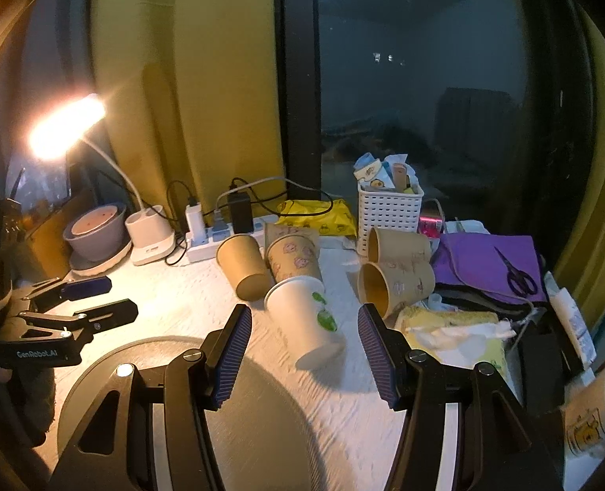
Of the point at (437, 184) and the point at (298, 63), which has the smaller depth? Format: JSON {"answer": "point at (298, 63)"}
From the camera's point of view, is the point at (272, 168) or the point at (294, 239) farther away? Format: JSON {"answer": "point at (272, 168)"}
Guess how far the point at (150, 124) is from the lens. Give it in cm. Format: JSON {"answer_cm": 32.9}
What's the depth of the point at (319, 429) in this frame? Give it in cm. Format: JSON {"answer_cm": 17.7}
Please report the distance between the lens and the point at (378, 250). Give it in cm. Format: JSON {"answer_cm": 31.0}
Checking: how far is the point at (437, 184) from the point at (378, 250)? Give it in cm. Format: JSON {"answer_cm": 42.0}
